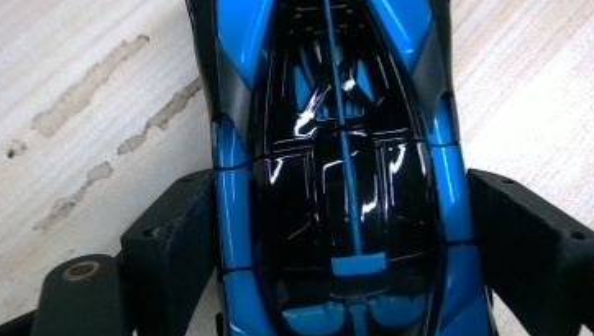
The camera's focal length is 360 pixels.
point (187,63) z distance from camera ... 4.6 in
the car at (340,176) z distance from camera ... 2.8 in
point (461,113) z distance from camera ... 4.5 in
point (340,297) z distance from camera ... 2.8 in
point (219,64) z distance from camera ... 3.0 in
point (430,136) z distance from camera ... 2.9 in
